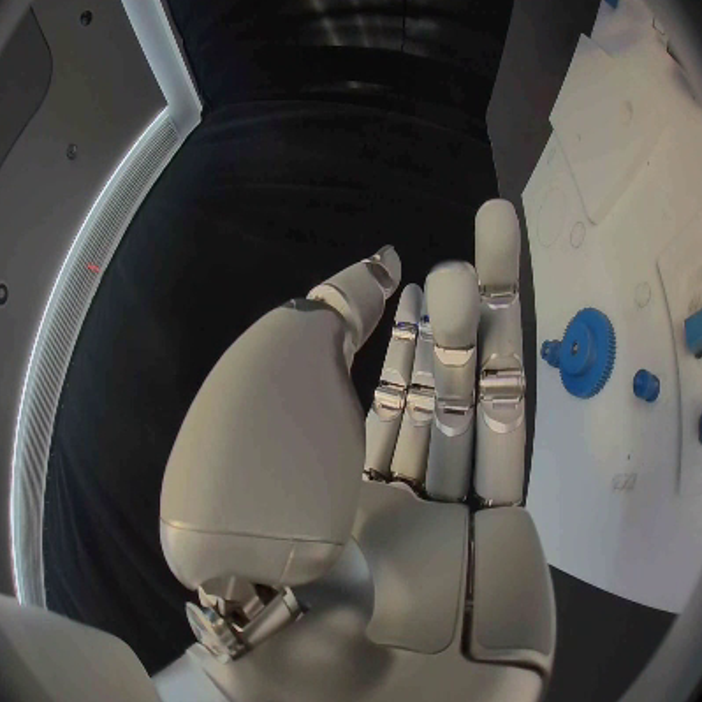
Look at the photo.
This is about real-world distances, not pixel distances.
Say how far pixel (343, 243) is from pixel (361, 231). -> 6.0 centimeters
distance camera pixel (539, 324) -> 24.8 centimeters
Find the distance between pixel (343, 243) and the camera. -> 67.0 centimeters
